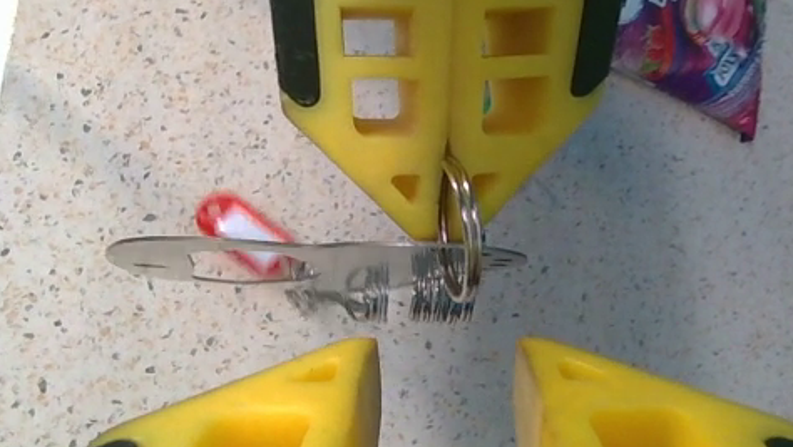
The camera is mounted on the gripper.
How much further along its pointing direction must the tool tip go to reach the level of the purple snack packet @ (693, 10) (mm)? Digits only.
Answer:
322
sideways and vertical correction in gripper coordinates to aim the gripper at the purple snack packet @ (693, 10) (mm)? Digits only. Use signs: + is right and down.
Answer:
[154, 41]
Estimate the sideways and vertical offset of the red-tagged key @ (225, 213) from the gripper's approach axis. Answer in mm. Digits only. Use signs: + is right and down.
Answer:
[-97, 91]
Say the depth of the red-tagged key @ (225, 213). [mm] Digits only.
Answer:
291
